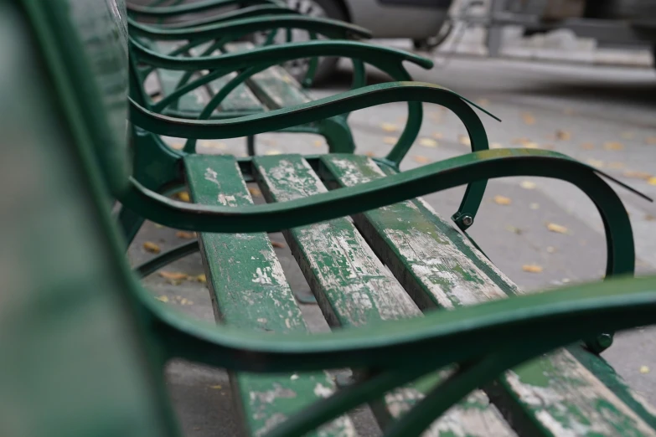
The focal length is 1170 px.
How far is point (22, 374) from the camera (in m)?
1.028
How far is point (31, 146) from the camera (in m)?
1.029
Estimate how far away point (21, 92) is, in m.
1.027
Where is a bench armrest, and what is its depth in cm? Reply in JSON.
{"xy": [250, 28], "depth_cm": 226.9}
